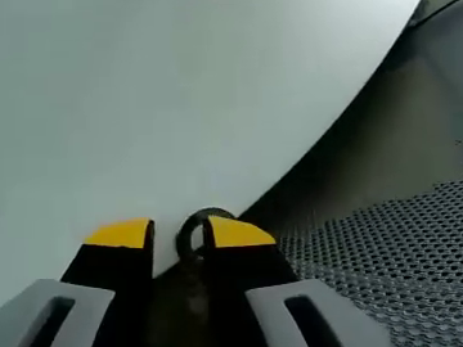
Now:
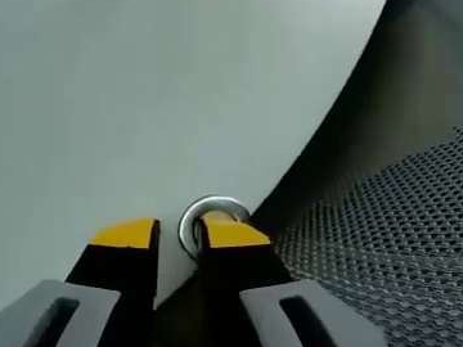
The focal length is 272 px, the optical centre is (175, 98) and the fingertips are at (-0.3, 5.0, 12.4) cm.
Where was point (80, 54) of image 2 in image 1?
[95, 46]
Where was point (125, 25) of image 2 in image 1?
[143, 27]
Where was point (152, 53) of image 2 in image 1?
[164, 59]
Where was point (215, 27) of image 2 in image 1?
[226, 47]
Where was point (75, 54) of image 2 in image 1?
[89, 45]
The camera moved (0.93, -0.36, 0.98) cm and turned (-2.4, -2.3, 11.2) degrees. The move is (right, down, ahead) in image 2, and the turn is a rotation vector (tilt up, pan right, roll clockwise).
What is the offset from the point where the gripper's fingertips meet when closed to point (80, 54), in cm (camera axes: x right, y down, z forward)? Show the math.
Match in image 1: (95, 46)
Lens distortion: small
Corrected for the turn = (95, 46) rotated by (2.4, 2.3, -11.2) degrees = (97, 50)
Disparity in x = 97 − 80 = 17 px
Pixels from centre = 97 − 175 = -78 px
Depth = (focal length × move right − pixels from centre × move ahead) / disparity = (272 × 0.93 − (-78) × 0.98) / 17 = (252.96 − (-76.44)) / 17 = 329.4 / 17 = 19.4 cm
Right of the camera ≈ -7.2 cm
Down from the camera ≈ -3.3 cm
From the fingertips = (right, down, depth) − fingertips = (-7.2, -3.3, 19.4) − (-0.3, 5.0, 12.4) = (-6.9, -8.3, 7.0) cm
Would closing now pinch that exact spot? no
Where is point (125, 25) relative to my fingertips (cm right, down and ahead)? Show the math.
Match in image 1: (143, 27)
Lens distortion: small
Corrected for the turn = (143, 27) rotated by (2.4, 2.3, -11.2) degrees = (139, 22)
Disparity in x = 139 − 125 = 14 px
Pixels from centre = 139 − 175 = -36 px
Depth = (focal length × move right − pixels from centre × move ahead) / disparity = (272 × 0.93 − (-36) × 0.98) / 14 = (252.96 − (-35.28)) / 14 = 288.24 / 14 = 20.6 cm
Right of the camera ≈ -3.9 cm
Down from the camera ≈ -5.8 cm
From the fingertips = (right, down, depth) − fingertips = (-3.9, -5.8, 20.6) − (-0.3, 5.0, 12.4) = (-3.6, -10.8, 8.2) cm
Would closing now pinch that exact spot? no
